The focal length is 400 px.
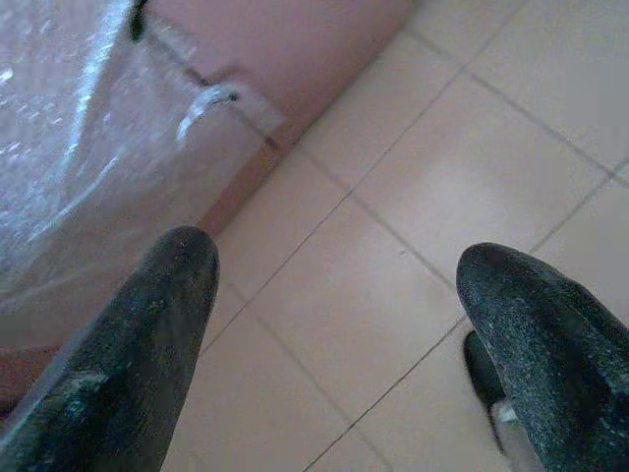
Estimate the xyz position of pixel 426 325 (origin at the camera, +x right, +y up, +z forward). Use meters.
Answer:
(0.193, -0.157, 0.682)

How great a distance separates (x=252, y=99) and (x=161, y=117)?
0.489ft

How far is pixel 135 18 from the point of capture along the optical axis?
13.53 inches

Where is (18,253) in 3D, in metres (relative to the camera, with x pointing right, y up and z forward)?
(-0.343, -0.020, 0.452)

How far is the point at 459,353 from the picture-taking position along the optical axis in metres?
0.66

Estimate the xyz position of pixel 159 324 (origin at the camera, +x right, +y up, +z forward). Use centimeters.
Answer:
(-2.6, -1.5, 6.7)

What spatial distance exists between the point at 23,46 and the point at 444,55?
0.65 meters

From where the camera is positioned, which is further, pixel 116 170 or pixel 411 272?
pixel 411 272

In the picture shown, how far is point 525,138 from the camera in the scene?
0.66 metres

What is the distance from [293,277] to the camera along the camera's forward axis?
0.78 m

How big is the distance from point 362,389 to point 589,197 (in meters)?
0.50

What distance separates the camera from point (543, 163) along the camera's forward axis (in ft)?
2.12

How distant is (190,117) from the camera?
1.654 feet

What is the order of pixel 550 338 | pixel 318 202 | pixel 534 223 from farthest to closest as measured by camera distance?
pixel 318 202 → pixel 534 223 → pixel 550 338

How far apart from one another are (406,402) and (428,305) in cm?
17.3

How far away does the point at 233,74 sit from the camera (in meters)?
0.51

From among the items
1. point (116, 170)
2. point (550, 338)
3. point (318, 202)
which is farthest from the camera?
point (318, 202)

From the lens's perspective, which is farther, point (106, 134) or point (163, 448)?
point (106, 134)

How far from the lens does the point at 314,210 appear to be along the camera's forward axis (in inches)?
30.58

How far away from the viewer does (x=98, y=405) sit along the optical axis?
0.05m

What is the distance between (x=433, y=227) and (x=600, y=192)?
0.26 metres

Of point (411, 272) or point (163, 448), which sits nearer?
point (163, 448)

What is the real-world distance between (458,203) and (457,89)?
0.21 meters
